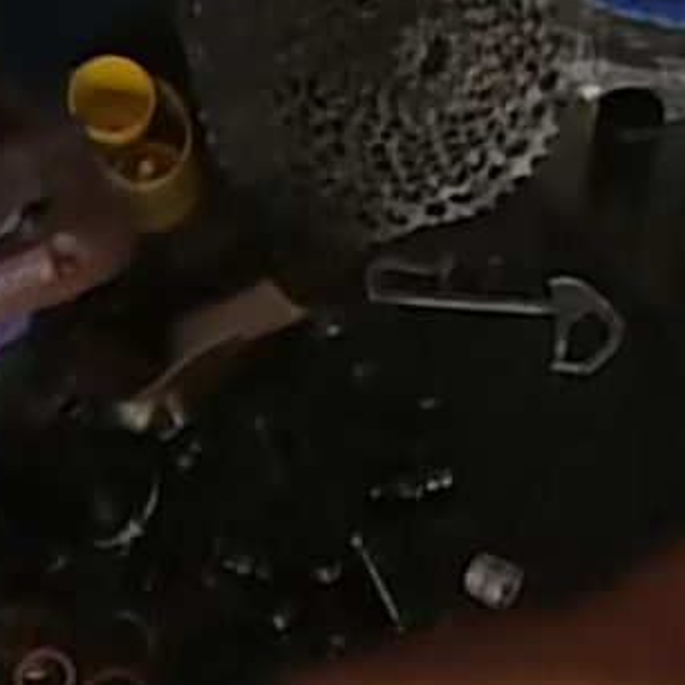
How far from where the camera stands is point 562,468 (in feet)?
2.10

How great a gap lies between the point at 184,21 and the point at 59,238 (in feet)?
1.07

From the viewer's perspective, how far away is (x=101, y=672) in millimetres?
588

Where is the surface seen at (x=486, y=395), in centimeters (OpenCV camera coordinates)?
(6.7, 2.4, 67.1)

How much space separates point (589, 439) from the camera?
0.65m

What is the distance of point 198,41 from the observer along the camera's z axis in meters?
0.68

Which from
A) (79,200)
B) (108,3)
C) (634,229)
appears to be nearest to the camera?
(79,200)

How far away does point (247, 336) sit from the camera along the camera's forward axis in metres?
0.65

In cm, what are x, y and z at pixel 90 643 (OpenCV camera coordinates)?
(-10.7, 12.8, 59.8)

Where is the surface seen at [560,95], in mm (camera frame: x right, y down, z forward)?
(112, -128, 755)

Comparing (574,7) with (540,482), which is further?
(574,7)

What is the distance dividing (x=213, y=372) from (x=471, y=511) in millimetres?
132

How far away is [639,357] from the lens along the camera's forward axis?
691 mm

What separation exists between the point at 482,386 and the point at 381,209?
0.11 metres

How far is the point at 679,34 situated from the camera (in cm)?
79.7

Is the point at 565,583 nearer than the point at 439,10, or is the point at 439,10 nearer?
the point at 565,583

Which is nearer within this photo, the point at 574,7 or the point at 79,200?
the point at 79,200

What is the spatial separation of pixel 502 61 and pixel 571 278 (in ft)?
0.37

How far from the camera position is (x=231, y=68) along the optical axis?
2.265 feet

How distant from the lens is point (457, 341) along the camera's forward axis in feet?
2.29

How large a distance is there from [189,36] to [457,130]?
14.2 centimetres

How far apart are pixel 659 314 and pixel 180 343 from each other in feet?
0.78

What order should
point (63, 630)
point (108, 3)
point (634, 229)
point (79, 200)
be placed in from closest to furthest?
1. point (79, 200)
2. point (63, 630)
3. point (108, 3)
4. point (634, 229)
